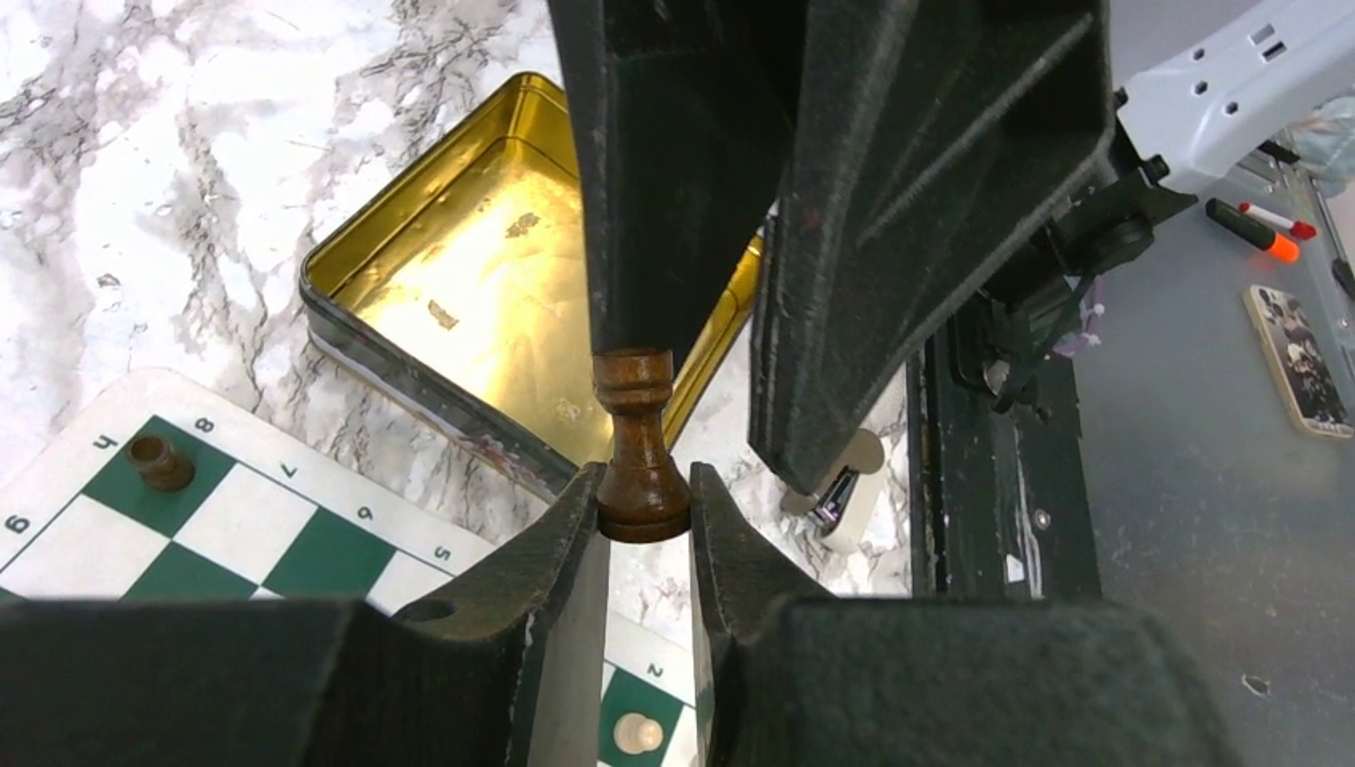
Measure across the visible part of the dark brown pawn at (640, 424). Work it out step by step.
True span ~ 3.3 cm
Opposite edges: (639, 350), (644, 541)
Span in the image = sqrt((644 - 639)**2 + (541 - 350)**2) = 191 px
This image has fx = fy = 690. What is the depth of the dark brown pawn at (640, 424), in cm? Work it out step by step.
Distance = focal length * true span / span in the image = 690 * 3.3 / 191 = 11.9 cm
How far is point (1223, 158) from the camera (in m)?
0.36
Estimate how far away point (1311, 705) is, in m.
0.48
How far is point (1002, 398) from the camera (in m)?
0.46
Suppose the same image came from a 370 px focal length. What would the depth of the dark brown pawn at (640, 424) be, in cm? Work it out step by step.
Distance = focal length * true span / span in the image = 370 * 3.3 / 191 = 6.4 cm
